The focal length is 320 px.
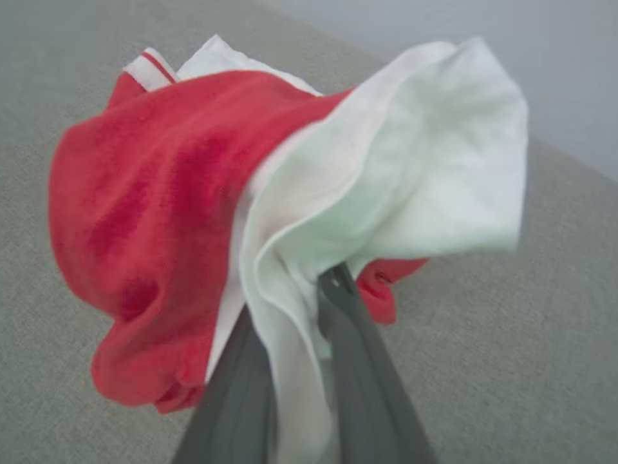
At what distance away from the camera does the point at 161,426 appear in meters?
0.155

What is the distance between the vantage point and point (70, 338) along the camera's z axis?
167 millimetres

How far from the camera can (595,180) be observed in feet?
0.961

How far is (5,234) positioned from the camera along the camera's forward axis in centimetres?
18.7

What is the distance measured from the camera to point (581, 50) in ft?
1.249

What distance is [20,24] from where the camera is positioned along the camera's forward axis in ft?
0.924

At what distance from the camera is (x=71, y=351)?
16.5cm

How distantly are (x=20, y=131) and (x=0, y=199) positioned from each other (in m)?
0.059

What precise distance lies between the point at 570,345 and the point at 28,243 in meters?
0.348

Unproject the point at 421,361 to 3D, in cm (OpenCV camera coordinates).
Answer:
(6.5, 7.5, 18.2)

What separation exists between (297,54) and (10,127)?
0.832 feet

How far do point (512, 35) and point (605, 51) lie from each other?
0.108 m

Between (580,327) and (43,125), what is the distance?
0.409 m

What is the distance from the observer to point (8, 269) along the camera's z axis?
17.9 centimetres

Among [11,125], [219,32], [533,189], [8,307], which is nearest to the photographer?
[8,307]

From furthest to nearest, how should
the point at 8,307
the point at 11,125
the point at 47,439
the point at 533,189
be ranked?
the point at 533,189
the point at 11,125
the point at 8,307
the point at 47,439

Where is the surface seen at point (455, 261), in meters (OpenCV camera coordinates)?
(0.100, 0.020, 0.216)

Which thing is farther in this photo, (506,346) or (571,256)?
(571,256)

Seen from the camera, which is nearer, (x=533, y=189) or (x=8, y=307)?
(x=8, y=307)

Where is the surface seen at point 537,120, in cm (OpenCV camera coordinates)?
(34.1, -16.7, 46.5)

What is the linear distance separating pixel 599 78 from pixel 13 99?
0.634 meters

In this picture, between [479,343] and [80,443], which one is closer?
[80,443]

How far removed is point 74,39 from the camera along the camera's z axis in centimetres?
27.7
